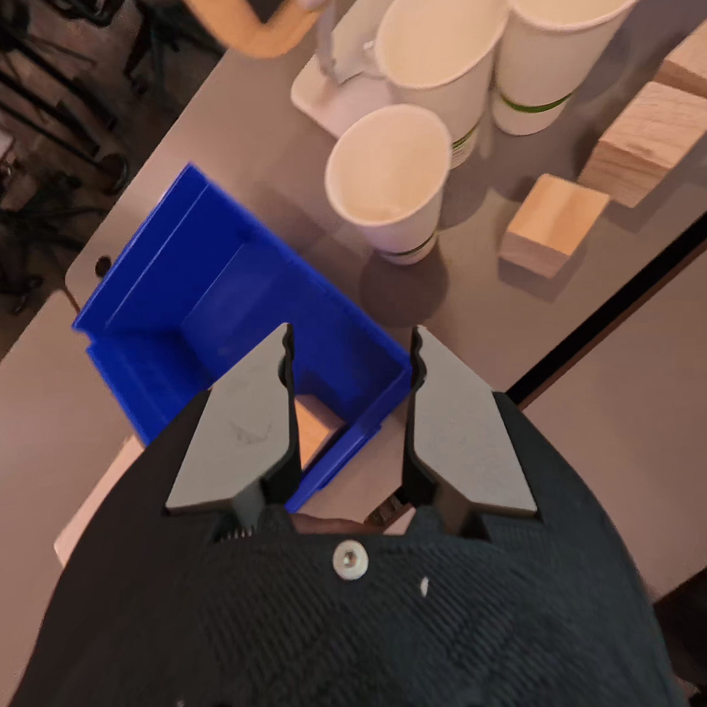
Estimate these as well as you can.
**I'd like to know the distance between the bigger wooden block near (650, 141) and the small cube near (551, 225).
A. 5.7 centimetres
B. 3.9 centimetres
C. 8.3 centimetres
D. 12.2 centimetres**
C

**what depth is the point at (80, 214) at
A. 168.2 centimetres
B. 93.2 centimetres**
A

**am i right that the point at (601, 91) is further from camera than the small cube near (551, 225)
A. Yes
B. No**
A

**What is the depth separation between the bigger wooden block near (650, 141) and the point at (69, 369), the farther of the two?
A. 24.1 centimetres
B. 15.5 centimetres**
A

